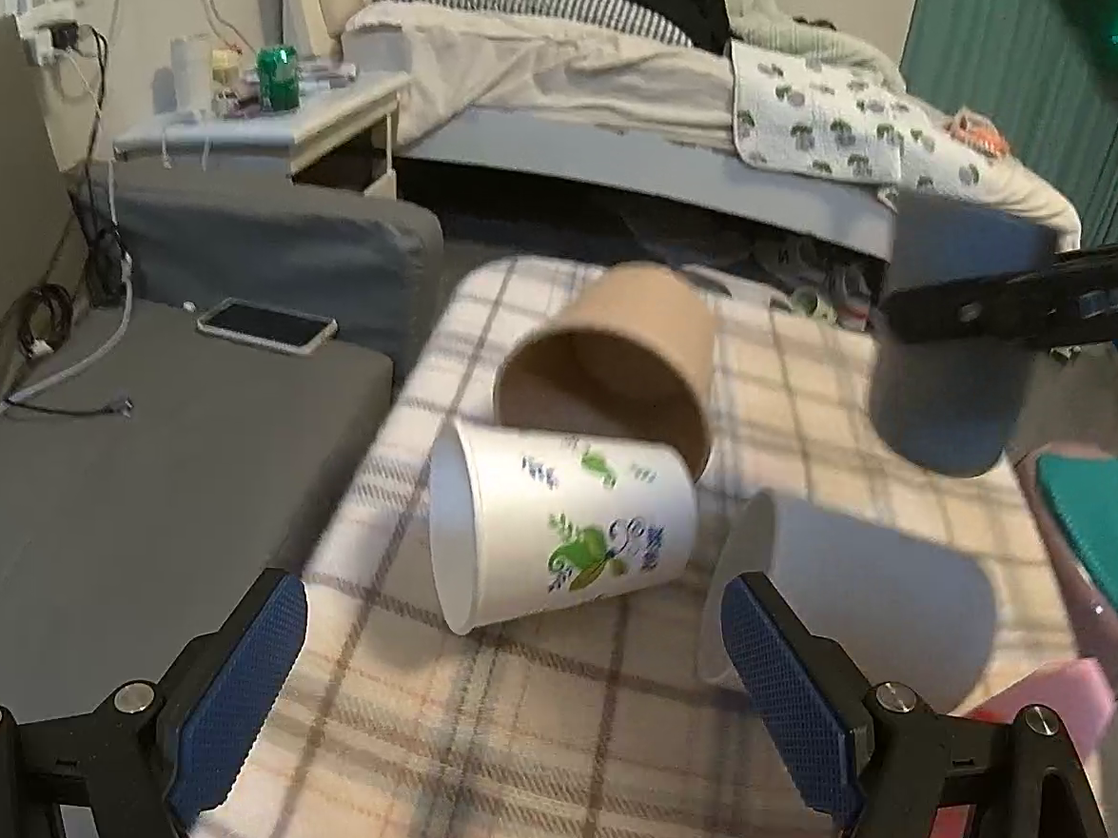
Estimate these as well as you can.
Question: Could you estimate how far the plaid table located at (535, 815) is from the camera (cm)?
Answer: 15cm.

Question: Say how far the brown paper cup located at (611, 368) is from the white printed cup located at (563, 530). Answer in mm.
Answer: 108mm.

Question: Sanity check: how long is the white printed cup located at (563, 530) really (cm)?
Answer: 10cm.

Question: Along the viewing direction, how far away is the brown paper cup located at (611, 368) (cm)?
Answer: 26cm.

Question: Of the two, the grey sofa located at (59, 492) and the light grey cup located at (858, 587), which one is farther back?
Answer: The grey sofa.

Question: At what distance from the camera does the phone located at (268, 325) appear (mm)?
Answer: 638mm.

